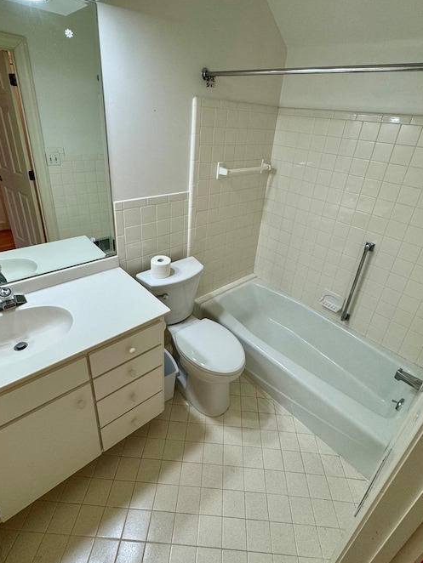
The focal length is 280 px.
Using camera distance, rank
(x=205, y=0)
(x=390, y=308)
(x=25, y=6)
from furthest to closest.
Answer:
1. (x=390, y=308)
2. (x=205, y=0)
3. (x=25, y=6)

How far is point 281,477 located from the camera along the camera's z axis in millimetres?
1530

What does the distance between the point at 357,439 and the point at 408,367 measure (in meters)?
0.58

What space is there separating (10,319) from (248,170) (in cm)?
152

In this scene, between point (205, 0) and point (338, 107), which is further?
point (338, 107)

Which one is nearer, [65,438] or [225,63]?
[65,438]

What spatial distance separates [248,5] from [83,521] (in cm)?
262

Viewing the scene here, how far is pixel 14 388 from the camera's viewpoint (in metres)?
0.94

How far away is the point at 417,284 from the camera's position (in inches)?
64.1

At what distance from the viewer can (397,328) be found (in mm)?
1779

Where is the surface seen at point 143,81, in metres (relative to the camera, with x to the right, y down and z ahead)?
(-0.32, -0.94, 1.22)

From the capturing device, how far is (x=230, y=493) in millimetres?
1449

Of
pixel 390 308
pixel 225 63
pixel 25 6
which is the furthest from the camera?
pixel 390 308

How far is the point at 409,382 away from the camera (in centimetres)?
163

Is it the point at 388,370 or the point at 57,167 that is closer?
the point at 57,167

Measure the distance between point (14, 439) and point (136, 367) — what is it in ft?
1.50

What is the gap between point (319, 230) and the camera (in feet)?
6.40

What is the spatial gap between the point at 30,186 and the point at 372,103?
6.06 feet

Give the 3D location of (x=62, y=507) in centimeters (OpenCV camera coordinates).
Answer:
(-66, 98, 137)

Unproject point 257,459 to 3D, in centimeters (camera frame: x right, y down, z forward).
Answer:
(24, 91, 159)

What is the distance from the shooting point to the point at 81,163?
1.33 metres

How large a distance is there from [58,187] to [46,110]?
1.12 ft

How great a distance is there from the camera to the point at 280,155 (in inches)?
77.7
